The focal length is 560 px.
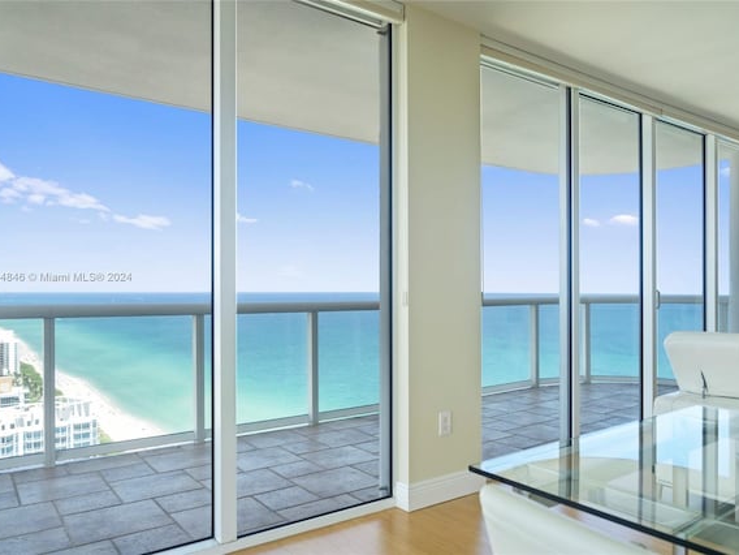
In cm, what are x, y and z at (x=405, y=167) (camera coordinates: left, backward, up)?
(-19, -294, 57)

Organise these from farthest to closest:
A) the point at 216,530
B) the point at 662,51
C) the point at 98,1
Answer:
the point at 662,51 → the point at 98,1 → the point at 216,530

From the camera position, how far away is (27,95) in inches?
111

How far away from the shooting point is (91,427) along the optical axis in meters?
3.21

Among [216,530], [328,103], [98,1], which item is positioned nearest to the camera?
[216,530]

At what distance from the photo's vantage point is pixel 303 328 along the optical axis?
158 inches

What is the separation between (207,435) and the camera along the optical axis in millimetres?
3477

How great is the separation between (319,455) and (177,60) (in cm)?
259

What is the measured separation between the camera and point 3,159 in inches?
105

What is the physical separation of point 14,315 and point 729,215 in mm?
6212

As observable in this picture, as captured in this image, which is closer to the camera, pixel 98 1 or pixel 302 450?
pixel 98 1

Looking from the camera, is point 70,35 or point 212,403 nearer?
point 212,403

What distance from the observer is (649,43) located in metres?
3.37

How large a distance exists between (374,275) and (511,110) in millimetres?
1877

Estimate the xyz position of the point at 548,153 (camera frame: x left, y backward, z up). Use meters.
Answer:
(-1.28, -4.02, 0.89)

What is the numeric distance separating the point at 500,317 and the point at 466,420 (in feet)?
4.06

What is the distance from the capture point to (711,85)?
4151 mm

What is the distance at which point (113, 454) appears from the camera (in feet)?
10.7

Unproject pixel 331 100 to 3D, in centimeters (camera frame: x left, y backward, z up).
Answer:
(28, -410, 128)

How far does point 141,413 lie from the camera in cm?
334

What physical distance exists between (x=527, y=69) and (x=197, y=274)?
7.71 ft

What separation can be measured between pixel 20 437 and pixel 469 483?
7.73ft

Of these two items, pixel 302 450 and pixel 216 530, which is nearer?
pixel 216 530
